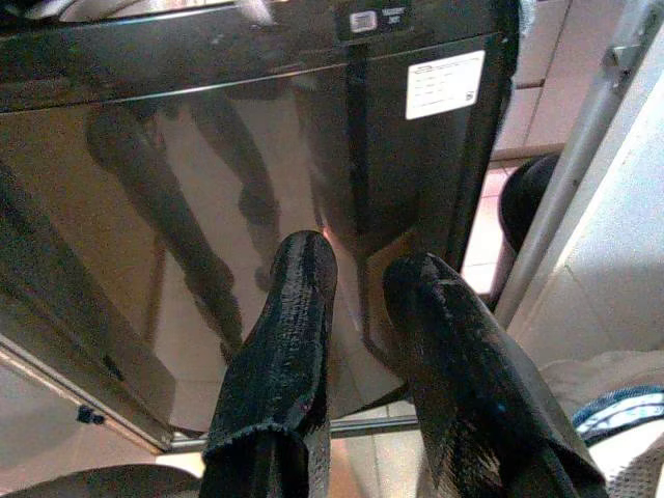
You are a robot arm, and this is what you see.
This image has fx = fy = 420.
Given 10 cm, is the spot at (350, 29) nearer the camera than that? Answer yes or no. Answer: no
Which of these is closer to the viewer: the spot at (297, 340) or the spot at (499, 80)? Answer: the spot at (297, 340)
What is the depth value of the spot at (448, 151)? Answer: 36.9 cm
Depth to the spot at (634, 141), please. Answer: 28.0 cm
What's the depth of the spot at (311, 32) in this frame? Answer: 27.3 cm
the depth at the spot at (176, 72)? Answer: 28.2 cm
